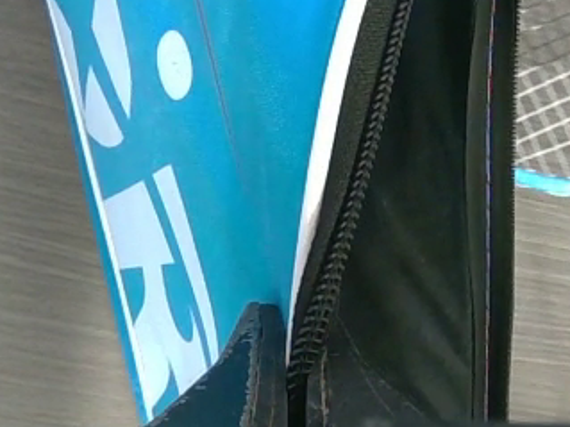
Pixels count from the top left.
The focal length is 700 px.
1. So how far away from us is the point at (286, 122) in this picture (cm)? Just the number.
14
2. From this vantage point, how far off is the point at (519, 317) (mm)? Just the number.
398
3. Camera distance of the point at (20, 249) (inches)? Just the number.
14
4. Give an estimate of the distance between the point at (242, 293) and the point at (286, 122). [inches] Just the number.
2
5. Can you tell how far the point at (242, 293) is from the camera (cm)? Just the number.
16
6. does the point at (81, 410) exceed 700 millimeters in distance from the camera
No
